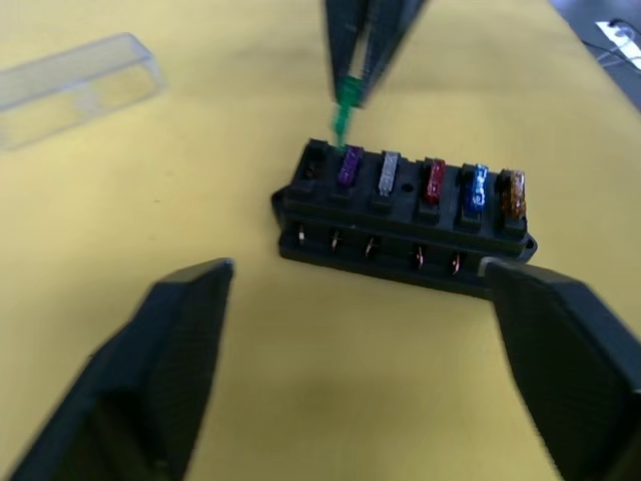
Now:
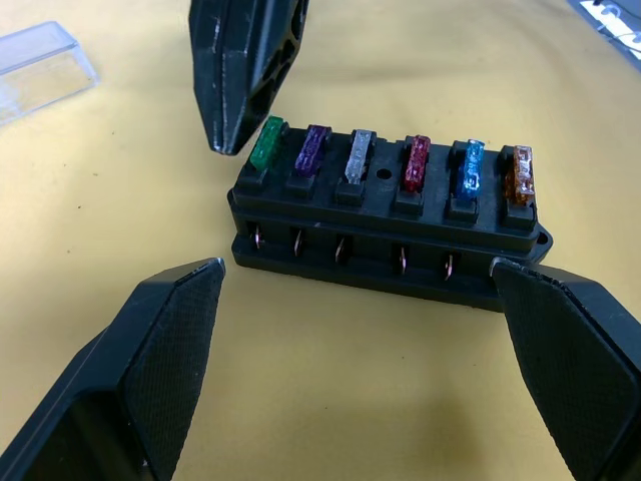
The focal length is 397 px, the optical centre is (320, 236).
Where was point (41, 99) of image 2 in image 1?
[117, 102]
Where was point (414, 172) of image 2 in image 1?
[433, 189]
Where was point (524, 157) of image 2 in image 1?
[518, 180]
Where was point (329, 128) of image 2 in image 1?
[362, 148]
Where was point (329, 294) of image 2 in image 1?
[358, 280]
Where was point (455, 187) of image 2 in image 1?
[463, 201]
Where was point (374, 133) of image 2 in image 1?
[399, 154]
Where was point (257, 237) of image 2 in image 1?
[301, 235]
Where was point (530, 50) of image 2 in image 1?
[541, 81]
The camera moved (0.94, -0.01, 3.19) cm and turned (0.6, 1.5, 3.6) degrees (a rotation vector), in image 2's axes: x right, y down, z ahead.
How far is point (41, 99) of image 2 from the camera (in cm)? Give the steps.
Match in image 1: (117, 102)
Lens distortion: small
Corrected for the turn = (117, 102) rotated by (-0.6, -1.5, -3.6) degrees = (96, 118)
Shift in x = 96 − 41 = 55 px
Pixels from centre = 96 − 320 = -224 px
Depth = (focal length × move right − pixels from centre × move ahead) ÷ shift = (397 × 0.94 − (-224) × 3.19) ÷ 55 = (373.18 − (-714.56)) ÷ 55 = 1087.74 ÷ 55 = 19.8 cm
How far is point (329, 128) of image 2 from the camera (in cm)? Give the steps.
Match in image 1: (362, 148)
Lens distortion: small
Corrected for the turn = (362, 148) rotated by (-0.6, -1.5, -3.6) degrees = (346, 150)
Shift in y = 150 − 128 = 22 px
Pixels from centre = 150 − 236 = -86 px
Depth = (focal length × move down − pixels from centre × move ahead) ÷ shift = (397 × (-0.01) − (-86) × 3.19) ÷ 22 = (-3.97 − (-274.34)) ÷ 22 = 270.37 ÷ 22 = 12.3 cm
